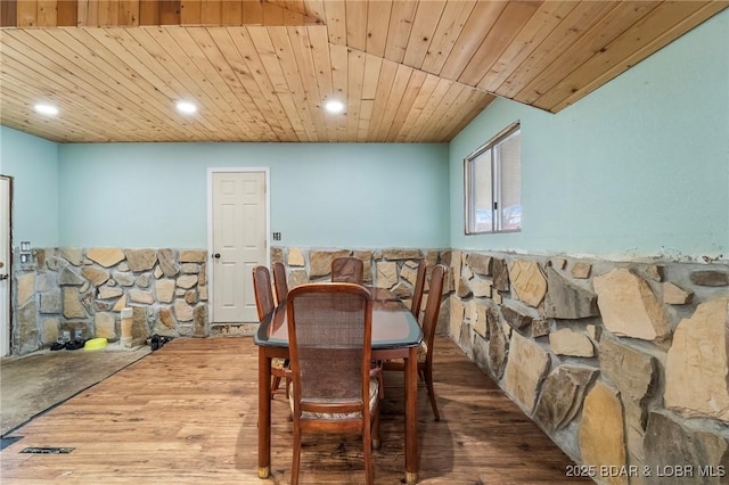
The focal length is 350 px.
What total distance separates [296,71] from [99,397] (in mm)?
2849

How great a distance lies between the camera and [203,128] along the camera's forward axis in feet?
12.3

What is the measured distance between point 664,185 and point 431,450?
1.73 meters

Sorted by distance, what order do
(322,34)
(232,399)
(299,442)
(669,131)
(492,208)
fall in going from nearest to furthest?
(669,131) → (299,442) → (322,34) → (232,399) → (492,208)

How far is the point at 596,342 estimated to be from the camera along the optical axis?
1694mm

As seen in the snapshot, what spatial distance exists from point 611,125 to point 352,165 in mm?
3074

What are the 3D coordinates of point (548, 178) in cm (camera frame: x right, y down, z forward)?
(114, -40, 216)

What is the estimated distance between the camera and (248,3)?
1.88 meters

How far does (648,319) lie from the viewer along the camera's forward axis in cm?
137

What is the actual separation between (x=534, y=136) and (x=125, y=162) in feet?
14.9

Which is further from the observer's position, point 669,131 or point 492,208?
point 492,208

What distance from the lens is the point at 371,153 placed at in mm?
4359

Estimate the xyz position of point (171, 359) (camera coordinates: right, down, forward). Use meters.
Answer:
(-1.95, 1.18, 3.52)

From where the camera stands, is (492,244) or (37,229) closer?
(492,244)

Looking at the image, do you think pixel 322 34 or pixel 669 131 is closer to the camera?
pixel 669 131

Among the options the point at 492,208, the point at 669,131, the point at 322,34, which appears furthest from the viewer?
the point at 492,208

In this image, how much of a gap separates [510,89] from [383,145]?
2.50 m

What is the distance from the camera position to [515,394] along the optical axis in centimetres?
250

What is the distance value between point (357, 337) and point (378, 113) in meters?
2.44

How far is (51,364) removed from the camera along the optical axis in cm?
346

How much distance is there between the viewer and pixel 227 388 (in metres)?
2.79

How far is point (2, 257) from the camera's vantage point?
3613 millimetres

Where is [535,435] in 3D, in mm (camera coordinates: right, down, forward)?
(1035, 1166, 2102)
